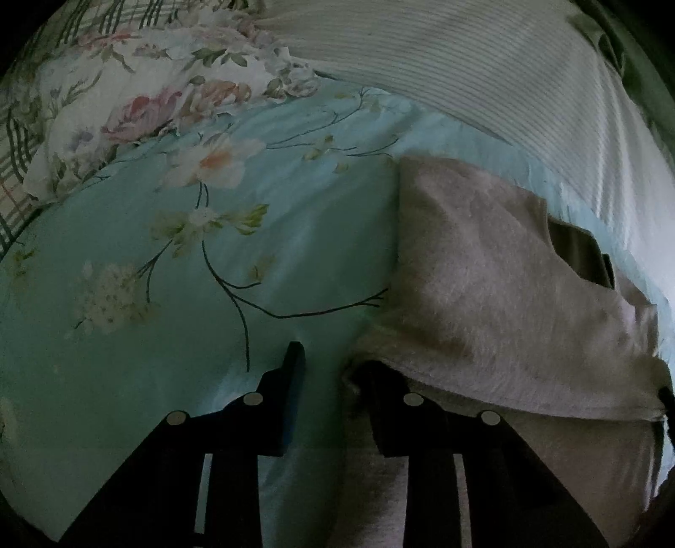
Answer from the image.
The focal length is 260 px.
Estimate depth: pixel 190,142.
about 21.6 cm
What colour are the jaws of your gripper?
Black
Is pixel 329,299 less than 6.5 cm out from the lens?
no
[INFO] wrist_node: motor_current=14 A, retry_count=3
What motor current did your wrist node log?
The logged motor current was 14 A.
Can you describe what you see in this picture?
My black gripper jaws are over a bed with floral bedding, next to a folded piece of soft fabric that looks like a garment.
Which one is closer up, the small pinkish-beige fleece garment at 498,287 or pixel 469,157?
the small pinkish-beige fleece garment at 498,287
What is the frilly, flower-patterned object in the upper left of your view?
A floral pillow
